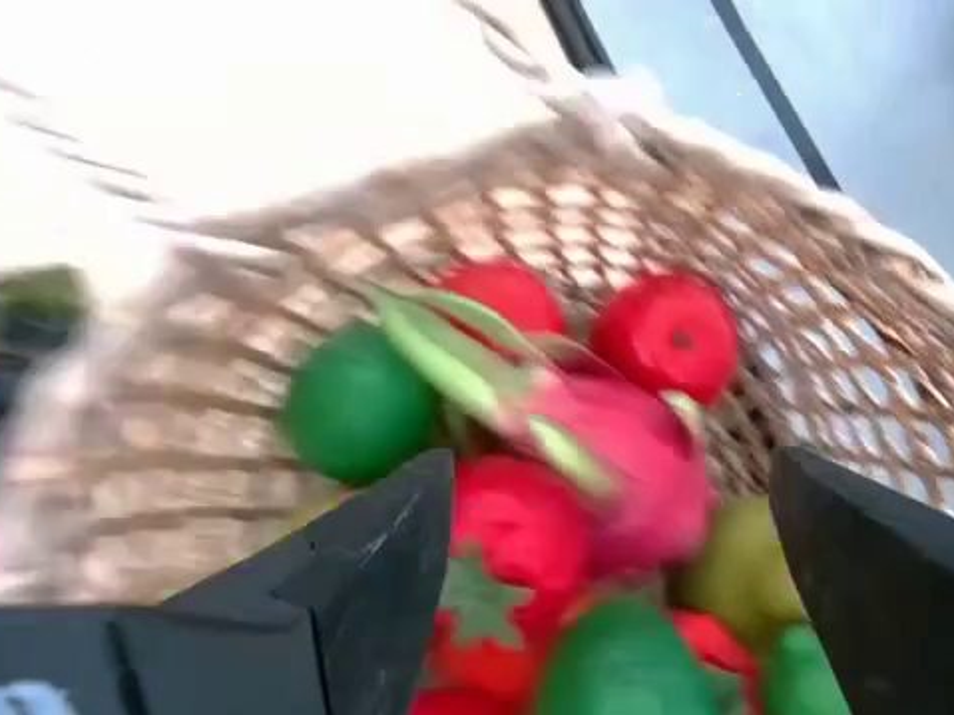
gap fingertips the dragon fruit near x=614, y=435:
6 in
